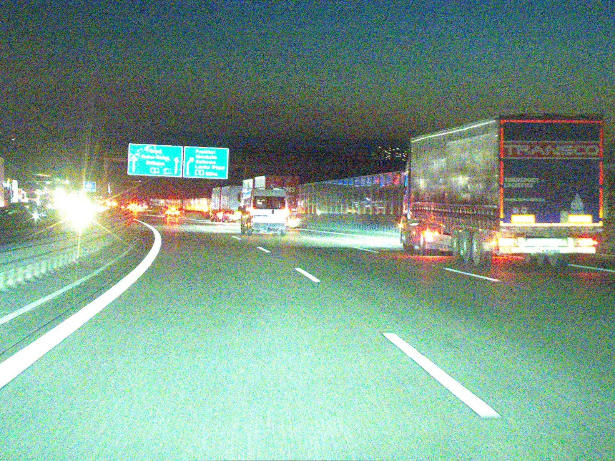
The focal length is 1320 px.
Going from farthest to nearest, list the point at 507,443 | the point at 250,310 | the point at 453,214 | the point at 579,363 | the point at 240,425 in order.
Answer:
the point at 453,214 > the point at 250,310 > the point at 579,363 > the point at 240,425 > the point at 507,443

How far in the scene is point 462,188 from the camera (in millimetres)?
38072

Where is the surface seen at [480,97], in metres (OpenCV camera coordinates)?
(4.04, -3.08, 30.81)

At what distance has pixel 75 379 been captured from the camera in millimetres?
11677

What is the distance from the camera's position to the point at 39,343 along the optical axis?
14.6m

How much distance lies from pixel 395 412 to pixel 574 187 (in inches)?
858

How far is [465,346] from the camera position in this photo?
47.9ft

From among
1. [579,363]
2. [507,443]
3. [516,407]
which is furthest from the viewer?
[579,363]

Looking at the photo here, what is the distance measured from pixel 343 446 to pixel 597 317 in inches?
422

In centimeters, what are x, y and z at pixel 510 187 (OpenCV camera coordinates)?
(489, -103, 3176)

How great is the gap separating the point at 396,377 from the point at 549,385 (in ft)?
4.47

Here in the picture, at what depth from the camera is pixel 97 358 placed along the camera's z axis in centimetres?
1328

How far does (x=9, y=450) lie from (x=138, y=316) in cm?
996

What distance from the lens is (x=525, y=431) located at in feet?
29.6

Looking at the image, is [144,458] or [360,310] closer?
[144,458]

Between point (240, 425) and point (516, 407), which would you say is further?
point (516, 407)

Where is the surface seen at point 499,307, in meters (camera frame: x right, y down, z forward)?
(2.94, 1.18, 20.29)

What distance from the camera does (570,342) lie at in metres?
15.1

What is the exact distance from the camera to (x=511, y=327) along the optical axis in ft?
55.9

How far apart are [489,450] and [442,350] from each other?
5798mm

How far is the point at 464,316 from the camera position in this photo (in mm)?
18573

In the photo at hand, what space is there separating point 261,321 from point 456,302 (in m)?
5.01

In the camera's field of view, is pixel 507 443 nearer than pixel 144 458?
No
